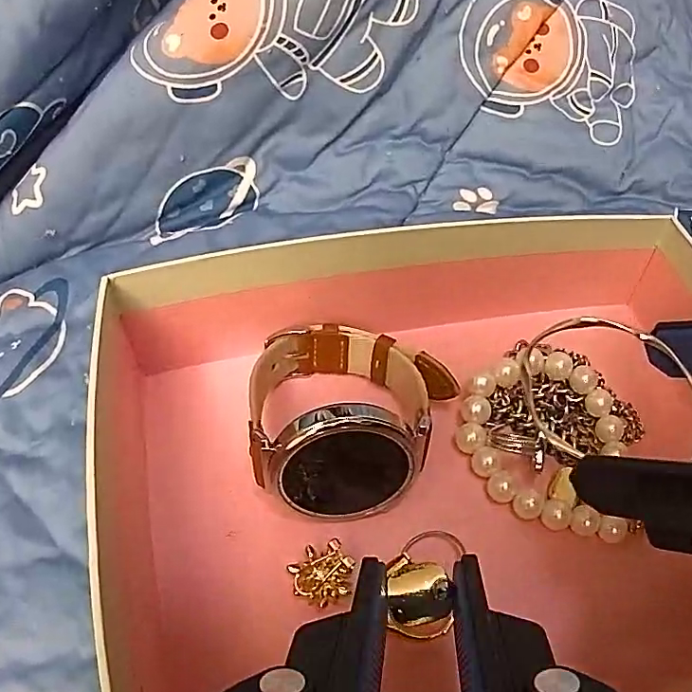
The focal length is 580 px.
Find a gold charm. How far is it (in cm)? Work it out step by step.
Pixel: (318, 574)
Endpoints: (298, 598), (346, 555)
Apparent size = sqrt((346 - 298)^2 + (598 - 555)^2) = 64 px
True size ≈ 1.8 cm
Distance from the camera = focal length * true size / apparent size = 580 * 1.8 / 64 = 16.3 cm
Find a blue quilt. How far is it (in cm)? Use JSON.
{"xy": [331, 118], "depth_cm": 22.2}
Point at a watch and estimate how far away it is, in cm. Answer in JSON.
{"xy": [340, 459], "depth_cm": 14.9}
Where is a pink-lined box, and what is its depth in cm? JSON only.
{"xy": [388, 241], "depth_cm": 17.1}
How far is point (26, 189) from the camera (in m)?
0.18
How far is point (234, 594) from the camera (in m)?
0.15
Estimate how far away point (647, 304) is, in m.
0.22
